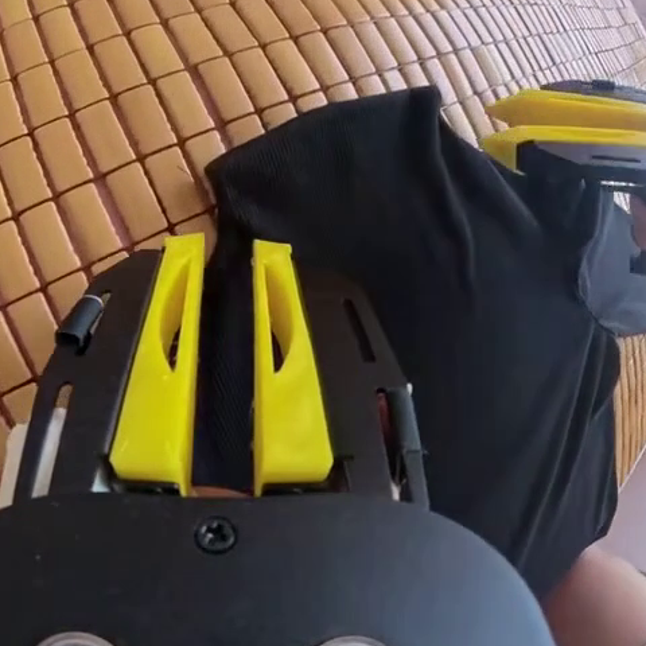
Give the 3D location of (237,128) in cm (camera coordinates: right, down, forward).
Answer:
(-4.3, -10.4, 18.1)

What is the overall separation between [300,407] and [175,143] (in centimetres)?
15.8

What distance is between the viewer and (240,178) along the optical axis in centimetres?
17.2

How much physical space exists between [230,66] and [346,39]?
9.1 centimetres

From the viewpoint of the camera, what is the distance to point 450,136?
233 millimetres

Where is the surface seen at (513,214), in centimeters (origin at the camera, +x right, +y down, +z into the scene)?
(14.8, -7.4, 26.8)

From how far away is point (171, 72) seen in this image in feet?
0.531

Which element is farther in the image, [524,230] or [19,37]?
[524,230]

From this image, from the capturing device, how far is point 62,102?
0.450 feet

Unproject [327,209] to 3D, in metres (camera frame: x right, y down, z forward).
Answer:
(0.004, -0.061, 0.200)

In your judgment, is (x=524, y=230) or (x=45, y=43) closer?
(x=45, y=43)

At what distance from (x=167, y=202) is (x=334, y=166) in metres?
0.092

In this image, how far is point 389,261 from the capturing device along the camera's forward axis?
22.3 centimetres

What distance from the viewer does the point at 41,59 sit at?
127 mm

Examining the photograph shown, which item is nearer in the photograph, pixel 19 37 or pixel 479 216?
pixel 19 37

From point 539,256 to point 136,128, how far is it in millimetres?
306

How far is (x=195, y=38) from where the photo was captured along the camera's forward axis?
165 millimetres

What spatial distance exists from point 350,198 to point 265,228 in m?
0.054

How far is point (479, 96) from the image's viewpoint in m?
0.271

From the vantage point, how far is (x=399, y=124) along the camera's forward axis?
210mm

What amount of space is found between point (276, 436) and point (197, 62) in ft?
0.651
